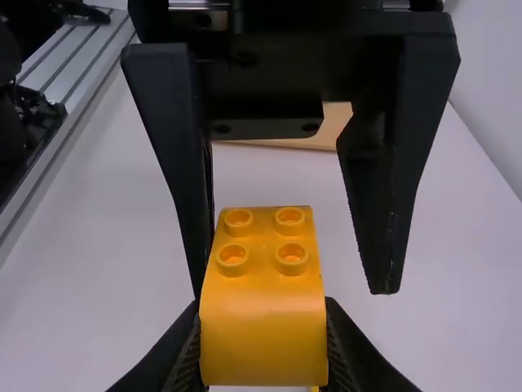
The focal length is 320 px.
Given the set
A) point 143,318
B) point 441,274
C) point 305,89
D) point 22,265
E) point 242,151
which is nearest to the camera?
point 305,89

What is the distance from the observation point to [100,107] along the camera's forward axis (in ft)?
1.693

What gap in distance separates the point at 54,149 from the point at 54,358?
0.843ft

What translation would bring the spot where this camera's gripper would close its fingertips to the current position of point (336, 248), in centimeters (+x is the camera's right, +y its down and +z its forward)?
(8.8, 2.3, 28.7)

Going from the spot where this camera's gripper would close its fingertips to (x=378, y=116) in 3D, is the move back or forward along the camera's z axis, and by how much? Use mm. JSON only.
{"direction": "forward", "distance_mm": 18}

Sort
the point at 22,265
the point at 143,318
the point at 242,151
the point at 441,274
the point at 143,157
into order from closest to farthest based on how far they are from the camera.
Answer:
the point at 143,318 → the point at 22,265 → the point at 441,274 → the point at 143,157 → the point at 242,151

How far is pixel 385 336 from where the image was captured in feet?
1.042

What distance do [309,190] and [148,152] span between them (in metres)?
0.234

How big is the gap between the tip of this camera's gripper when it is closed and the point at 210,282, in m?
0.022

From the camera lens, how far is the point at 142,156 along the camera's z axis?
451 mm

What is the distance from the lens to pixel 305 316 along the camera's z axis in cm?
7.7

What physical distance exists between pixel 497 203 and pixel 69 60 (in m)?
0.720

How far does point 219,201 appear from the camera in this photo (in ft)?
1.349

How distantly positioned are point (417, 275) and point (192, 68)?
367mm

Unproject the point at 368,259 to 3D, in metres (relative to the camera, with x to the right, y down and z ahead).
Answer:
(0.039, 0.021, 0.115)

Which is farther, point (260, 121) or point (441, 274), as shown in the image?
point (441, 274)

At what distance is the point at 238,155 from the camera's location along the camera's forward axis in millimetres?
473

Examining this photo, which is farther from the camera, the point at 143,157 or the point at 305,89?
the point at 143,157

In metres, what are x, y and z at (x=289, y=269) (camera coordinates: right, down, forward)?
(0.007, 0.019, 0.085)

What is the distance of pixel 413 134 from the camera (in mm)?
95

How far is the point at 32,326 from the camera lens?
0.288m

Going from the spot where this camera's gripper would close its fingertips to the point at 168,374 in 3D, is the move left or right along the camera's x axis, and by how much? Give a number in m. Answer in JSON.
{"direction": "left", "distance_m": 0.018}

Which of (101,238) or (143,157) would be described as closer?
(101,238)

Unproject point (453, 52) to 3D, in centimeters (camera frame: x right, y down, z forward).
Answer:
(5.5, -4.2, 9.2)

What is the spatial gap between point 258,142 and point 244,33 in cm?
40.2

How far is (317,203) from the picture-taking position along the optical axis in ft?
1.398

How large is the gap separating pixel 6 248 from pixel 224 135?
32.2 centimetres
